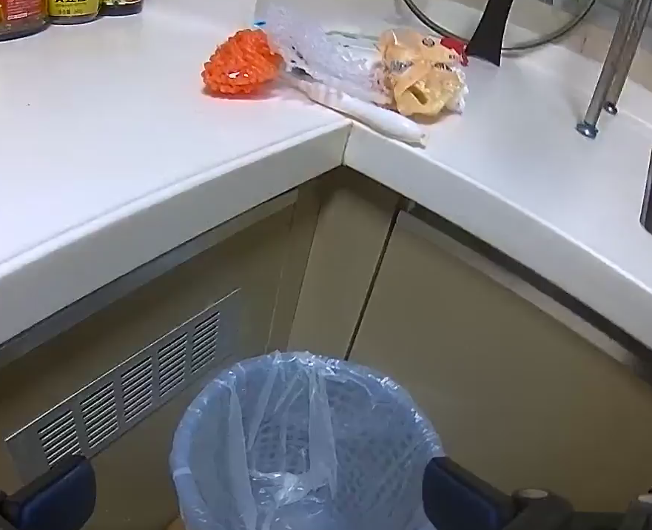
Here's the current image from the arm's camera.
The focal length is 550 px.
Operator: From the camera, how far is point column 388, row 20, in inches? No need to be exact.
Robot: About 31 in.
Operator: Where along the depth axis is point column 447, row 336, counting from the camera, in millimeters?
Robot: About 477 mm.
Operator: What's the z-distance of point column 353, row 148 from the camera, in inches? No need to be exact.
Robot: About 17 in.
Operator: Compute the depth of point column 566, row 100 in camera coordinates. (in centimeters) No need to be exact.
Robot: About 71 cm.
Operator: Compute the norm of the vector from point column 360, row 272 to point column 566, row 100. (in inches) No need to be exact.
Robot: About 18 in.
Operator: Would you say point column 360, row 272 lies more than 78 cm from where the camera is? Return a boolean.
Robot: False
